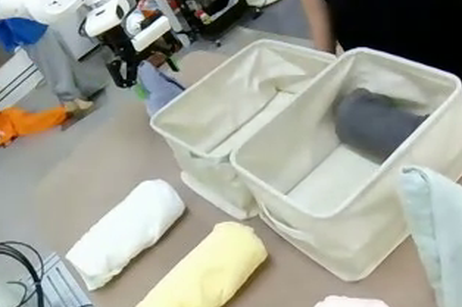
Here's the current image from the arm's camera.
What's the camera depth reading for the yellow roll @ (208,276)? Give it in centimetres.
~71.4 cm.

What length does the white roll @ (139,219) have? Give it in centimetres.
~20.9 cm.

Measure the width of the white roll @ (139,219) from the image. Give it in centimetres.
~8.8 cm.

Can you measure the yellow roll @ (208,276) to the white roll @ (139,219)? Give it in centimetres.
~20.7 cm.

